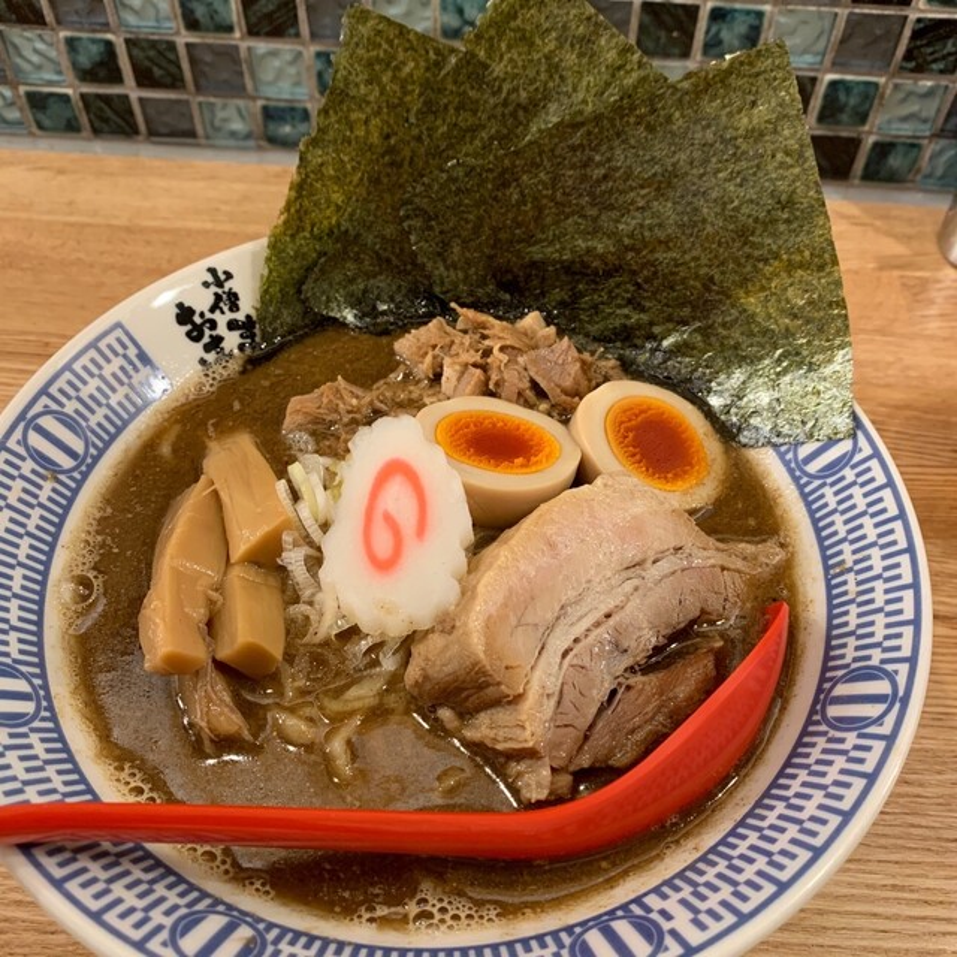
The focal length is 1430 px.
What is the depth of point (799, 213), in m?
0.436
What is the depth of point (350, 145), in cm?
45.3
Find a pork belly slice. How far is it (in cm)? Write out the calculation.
Location: (573, 619)
Edges: (453, 709), (696, 527)
Size in the image = sqrt((696 - 453)^2 + (709 - 527)^2) = 304 px
Physical size ≈ 8.1 cm
Depth = focal length * physical size / size in the image = 1430 * 8.1 / 304 = 38.1 cm
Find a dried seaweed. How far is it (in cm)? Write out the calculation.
Location: (666, 245)
Edges: (441, 171), (845, 311)
Size in the image = sqrt((845 - 441)^2 + (311 - 171)^2) = 428 px
Physical size ≈ 13.5 cm
Depth = focal length * physical size / size in the image = 1430 * 13.5 / 428 = 45.1 cm
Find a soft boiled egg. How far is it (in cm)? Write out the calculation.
Location: (501, 455)
Edges: (423, 408), (562, 491)
Size in the image = sqrt((562 - 423)^2 + (491 - 408)^2) = 162 px
Physical size ≈ 4.8 cm
Depth = focal length * physical size / size in the image = 1430 * 4.8 / 162 = 42.4 cm
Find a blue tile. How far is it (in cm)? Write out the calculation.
Location: (869, 41)
Edges: (835, 65), (903, 17)
Size in the image = sqrt((903 - 835)^2 + (65 - 17)^2) = 83 px
Physical size ≈ 3.0 cm
Depth = focal length * physical size / size in the image = 1430 * 3.0 / 83 = 51.7 cm
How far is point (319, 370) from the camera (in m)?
0.476
